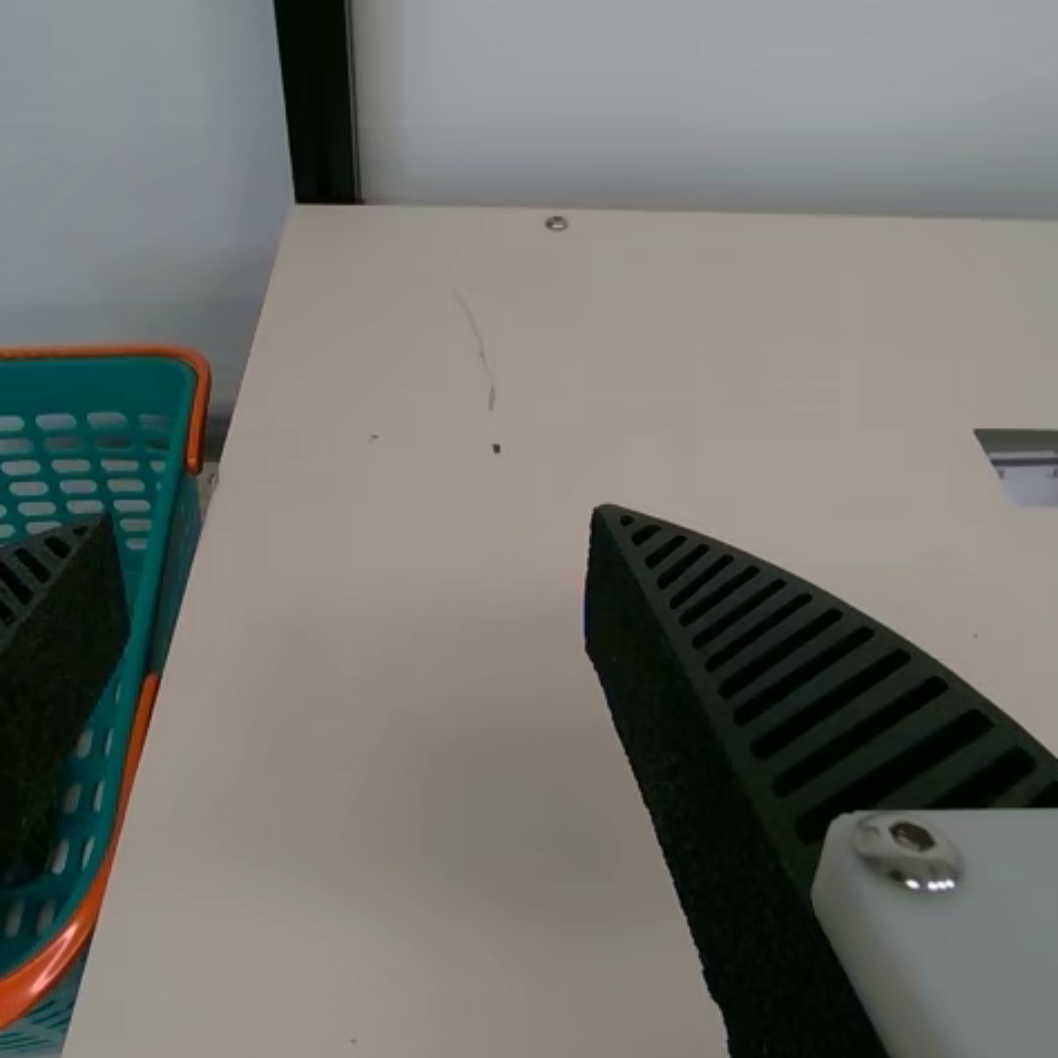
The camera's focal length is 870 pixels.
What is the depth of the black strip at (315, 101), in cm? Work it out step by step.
Physical size ≈ 4.1 cm
Endpoints: (285, 103), (354, 99)
Size in pixels = sqrt((354 - 285)^2 + (103 - 99)^2) = 69 px
Depth = focal length * physical size / size in pixels = 870 * 4.1 / 69 = 51.7 cm
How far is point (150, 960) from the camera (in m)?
0.27
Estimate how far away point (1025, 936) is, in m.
0.06
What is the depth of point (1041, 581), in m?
0.36
